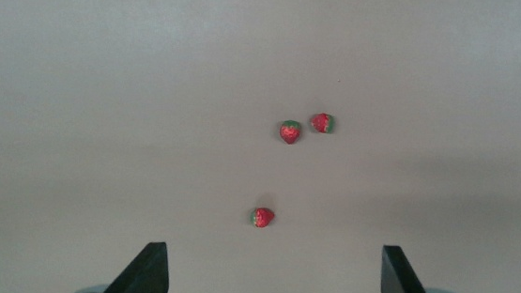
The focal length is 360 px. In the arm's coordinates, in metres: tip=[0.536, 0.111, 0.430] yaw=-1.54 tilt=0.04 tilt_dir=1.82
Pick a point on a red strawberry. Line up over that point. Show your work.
Red strawberry: at (290, 131)
Where the gripper would land: (302, 123)
Error right in the image ≈ -0.019 m
Error up in the image ≈ -0.010 m
Image right, in the arm's axes = (cos(yaw), sin(yaw)) = (cos(-1.54), sin(-1.54)) = (0.031, -1.000)
Image up, in the arm's axes = (-sin(yaw), cos(yaw)) = (1.000, 0.031)
Move = error right · image right + error up · image up = -0.019 · (0.031, -1.000) + (-0.010) · (1.000, 0.031) = (-0.011, 0.019) m
Goal = tip + move = (0.536, 0.111) + (-0.011, 0.019) = (0.525, 0.130) m
Distance to move = √((-0.011)² + 0.019²) = 0.022 m
Lined up before moving (within 0.02 m)? 0.022 ≥ 0.02, so no
